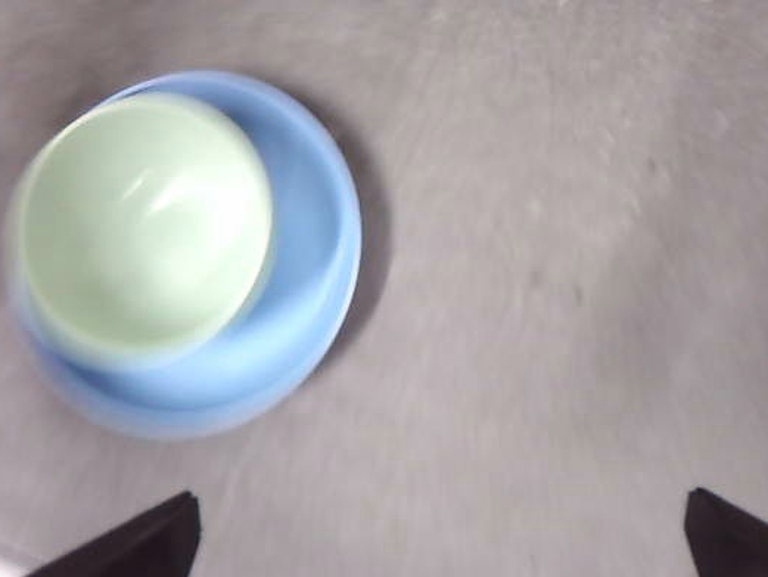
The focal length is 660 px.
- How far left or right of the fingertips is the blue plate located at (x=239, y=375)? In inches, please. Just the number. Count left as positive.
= +4.3
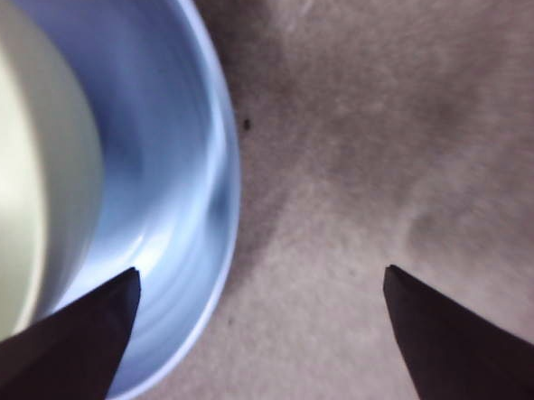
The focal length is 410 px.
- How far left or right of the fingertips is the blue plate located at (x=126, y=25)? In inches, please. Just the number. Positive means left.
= +2.0
